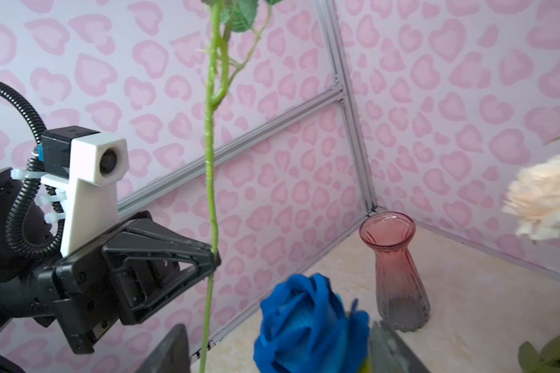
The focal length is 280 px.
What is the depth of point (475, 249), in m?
0.677
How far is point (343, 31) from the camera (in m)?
0.768
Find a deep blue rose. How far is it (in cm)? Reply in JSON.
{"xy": [312, 339], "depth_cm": 13.7}
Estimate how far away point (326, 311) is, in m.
0.145
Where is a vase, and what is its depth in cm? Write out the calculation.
Location: (387, 229)
Opposite edges: (383, 212), (412, 330)
Span in pixels = √((412 − 383)² + (330 − 212)²) = 122 px
True span ≈ 22.7 cm
Distance = focal length × true span ÷ span in pixels = 280 × 22.7 ÷ 122 = 52.1 cm
